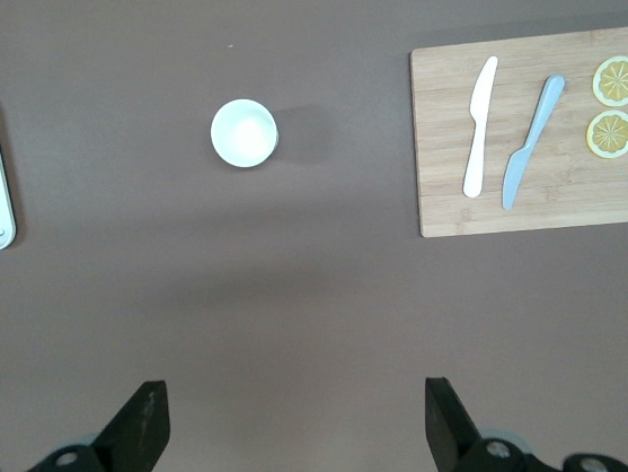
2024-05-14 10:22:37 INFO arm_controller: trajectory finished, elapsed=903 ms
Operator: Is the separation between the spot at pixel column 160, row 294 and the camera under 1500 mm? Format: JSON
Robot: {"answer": true}
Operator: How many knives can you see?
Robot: Two knives.
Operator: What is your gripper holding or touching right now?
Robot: Nothing that can be seen; the fingers are apart with only the bare surface between them.
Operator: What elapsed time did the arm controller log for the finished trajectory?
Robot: 903 ms
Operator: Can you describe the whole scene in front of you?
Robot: I'm looking down at a plain grey-brown surface with a small round white cup or bowl on it. At the upper right is a light wooden board with a white knife, a light blue knife and citrus slices on it. Part of a white object shows at the left edge, and two black gripper fingers reach in from the bottom.
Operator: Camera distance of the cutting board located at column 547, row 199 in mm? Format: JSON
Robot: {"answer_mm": 549}
